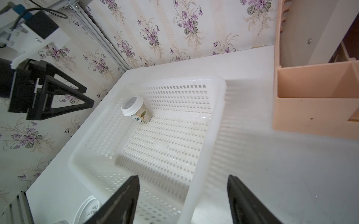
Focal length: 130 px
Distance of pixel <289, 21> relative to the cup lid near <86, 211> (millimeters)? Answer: Approximately 607 mm
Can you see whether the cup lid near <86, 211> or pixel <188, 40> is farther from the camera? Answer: Pixel <188, 40>
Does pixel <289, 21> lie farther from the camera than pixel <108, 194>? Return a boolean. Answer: True
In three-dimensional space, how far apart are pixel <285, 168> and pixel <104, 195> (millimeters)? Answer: Approximately 299 mm
